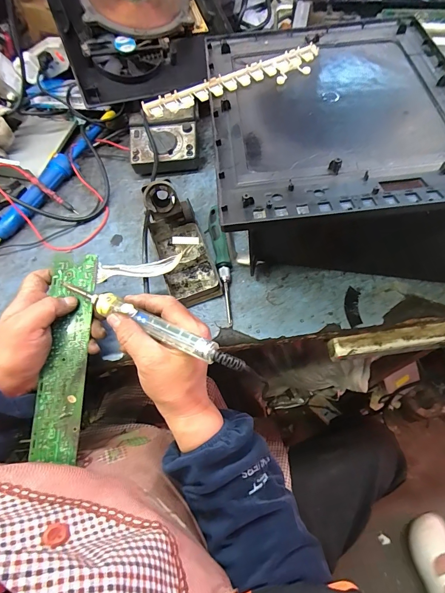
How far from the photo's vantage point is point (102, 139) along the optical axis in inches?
24.11

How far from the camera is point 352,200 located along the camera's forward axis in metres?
0.29

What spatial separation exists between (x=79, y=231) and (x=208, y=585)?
18.70 inches

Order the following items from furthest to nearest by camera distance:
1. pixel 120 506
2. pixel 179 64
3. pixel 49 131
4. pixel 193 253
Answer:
pixel 49 131 > pixel 179 64 > pixel 193 253 > pixel 120 506

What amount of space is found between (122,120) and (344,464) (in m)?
0.74

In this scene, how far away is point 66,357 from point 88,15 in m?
0.54

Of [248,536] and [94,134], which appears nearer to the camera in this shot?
[248,536]

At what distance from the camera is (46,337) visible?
0.37 m

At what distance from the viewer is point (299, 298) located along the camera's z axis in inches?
16.82

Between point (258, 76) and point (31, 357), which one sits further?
point (258, 76)

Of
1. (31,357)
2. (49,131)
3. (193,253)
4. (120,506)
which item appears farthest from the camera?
(49,131)

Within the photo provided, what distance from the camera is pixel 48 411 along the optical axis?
37.8 centimetres

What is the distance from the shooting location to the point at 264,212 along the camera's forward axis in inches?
11.77

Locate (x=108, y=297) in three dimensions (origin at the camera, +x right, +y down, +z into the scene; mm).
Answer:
(-123, 1, 360)

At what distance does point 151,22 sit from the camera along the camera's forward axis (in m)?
0.54

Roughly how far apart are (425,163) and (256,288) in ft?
0.78

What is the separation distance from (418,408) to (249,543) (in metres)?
0.94

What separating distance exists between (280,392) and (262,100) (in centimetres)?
96.6

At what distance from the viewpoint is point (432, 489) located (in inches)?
39.21

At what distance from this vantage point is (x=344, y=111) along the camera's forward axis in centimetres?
37.5

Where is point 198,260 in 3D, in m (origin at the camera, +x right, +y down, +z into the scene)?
(-0.032, -0.052, 0.456)

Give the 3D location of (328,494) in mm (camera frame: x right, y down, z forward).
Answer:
(176, 325, 541)

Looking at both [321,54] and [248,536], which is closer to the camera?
[248,536]
